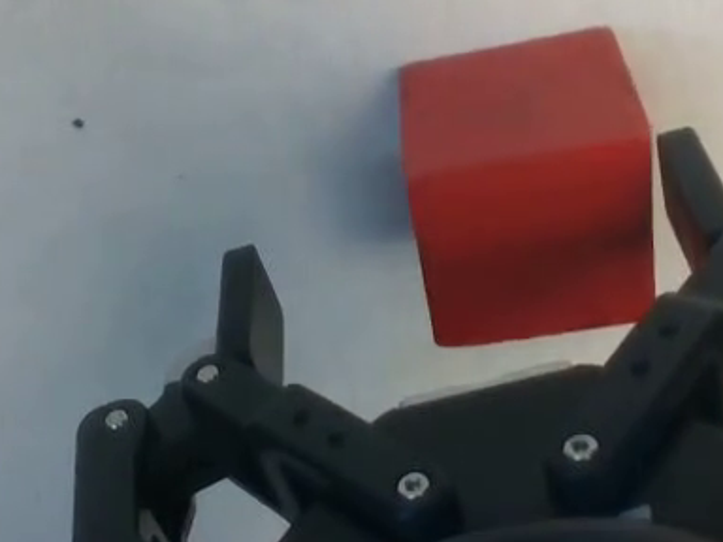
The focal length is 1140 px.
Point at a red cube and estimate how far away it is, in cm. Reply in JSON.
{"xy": [526, 136], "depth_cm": 23.1}
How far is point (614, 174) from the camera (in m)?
0.225
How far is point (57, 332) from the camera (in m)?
0.326
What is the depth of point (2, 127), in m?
0.284
